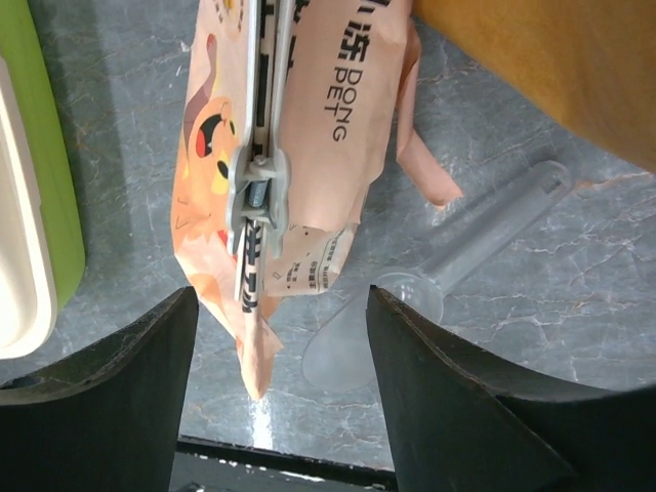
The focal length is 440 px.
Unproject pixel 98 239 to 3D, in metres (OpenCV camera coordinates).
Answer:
(-0.211, -0.006, 0.387)

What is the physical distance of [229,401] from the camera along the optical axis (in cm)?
42.4

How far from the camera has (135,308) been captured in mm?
405

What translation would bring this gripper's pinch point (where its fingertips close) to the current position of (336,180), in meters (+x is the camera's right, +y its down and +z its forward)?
(0.020, -0.050, 0.069)

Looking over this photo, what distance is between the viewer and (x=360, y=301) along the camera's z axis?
368 millimetres

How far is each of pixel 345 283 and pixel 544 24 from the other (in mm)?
245

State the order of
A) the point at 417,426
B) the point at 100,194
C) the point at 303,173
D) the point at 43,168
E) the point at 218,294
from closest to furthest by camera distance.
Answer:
the point at 417,426 → the point at 303,173 → the point at 218,294 → the point at 43,168 → the point at 100,194

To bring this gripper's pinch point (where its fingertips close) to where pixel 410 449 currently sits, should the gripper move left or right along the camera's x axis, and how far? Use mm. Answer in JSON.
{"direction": "right", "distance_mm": 35}

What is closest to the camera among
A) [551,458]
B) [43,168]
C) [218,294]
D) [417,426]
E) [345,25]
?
[551,458]

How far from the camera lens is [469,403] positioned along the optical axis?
0.07 m

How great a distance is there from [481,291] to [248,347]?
202 millimetres

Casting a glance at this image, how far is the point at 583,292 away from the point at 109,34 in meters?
0.41

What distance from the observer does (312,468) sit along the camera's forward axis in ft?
1.43

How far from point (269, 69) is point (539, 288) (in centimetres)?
27.8

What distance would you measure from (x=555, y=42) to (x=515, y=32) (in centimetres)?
2.2

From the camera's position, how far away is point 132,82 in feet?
1.10

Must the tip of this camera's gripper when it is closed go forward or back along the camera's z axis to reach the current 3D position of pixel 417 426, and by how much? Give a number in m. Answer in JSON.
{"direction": "back", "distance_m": 0.054}

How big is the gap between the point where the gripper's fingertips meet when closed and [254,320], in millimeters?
71

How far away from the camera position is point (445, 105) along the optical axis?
0.31 m

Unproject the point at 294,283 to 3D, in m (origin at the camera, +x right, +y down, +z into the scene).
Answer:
(-0.021, 0.023, 0.271)

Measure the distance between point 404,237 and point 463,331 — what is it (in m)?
0.09

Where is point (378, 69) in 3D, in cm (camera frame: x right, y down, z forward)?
(2.2, -7.7, 19.4)

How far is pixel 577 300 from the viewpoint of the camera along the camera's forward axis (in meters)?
0.34

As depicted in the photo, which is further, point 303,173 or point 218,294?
point 218,294

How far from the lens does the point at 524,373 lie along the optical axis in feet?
0.28

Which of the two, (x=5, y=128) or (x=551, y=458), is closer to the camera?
(x=551, y=458)
